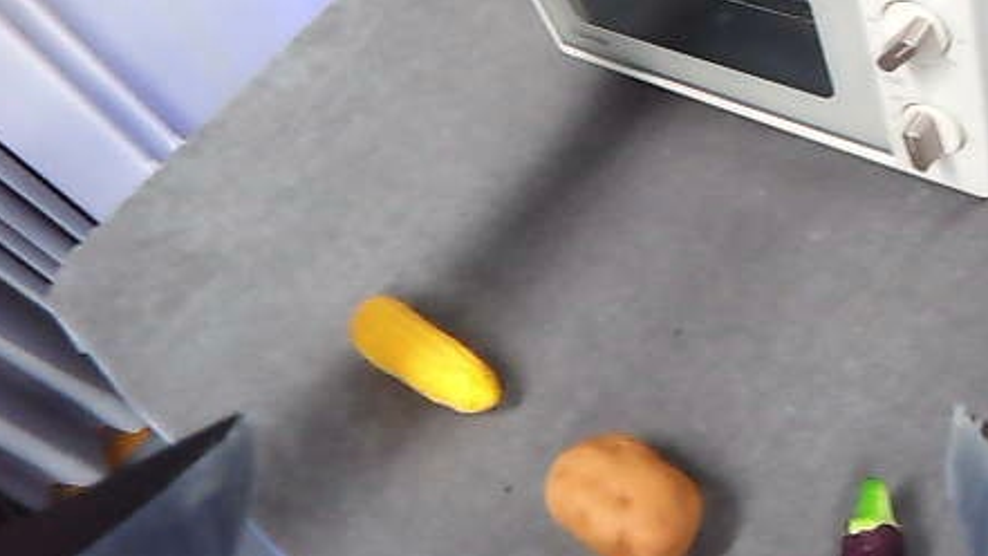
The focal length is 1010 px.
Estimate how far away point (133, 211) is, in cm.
90.7
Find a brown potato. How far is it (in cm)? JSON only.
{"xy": [626, 501], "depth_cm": 52.1}
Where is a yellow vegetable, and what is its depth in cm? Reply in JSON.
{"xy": [397, 339], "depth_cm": 66.5}
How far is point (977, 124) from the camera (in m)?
0.531
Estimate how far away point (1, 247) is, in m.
1.480
